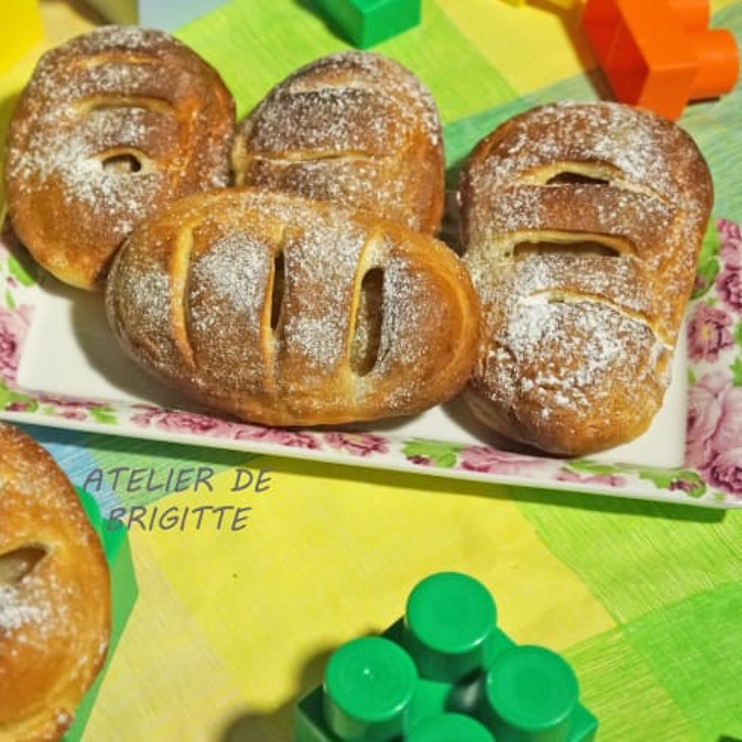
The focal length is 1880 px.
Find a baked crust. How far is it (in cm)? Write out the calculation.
Pixel: (294, 307)
Edge pixels: (108, 280), (476, 338)
Apparent size = sqrt((476 - 108)^2 + (338 - 280)^2) = 373 px
Real size ≈ 11.1 cm
Depth = focal length * real size / apparent size = 1880 * 11.1 / 373 = 55.9 cm
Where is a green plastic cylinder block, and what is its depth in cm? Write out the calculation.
Pixel: (449, 625)
Edge pixels: (441, 681), (456, 572)
Apparent size = sqrt((456 - 441)^2 + (681 - 572)^2) = 110 px
Real size ≈ 2.9 cm
Depth = focal length * real size / apparent size = 1880 * 2.9 / 110 = 49.6 cm
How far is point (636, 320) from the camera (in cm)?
57.1
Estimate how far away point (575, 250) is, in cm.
59.6
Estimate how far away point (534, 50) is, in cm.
70.1
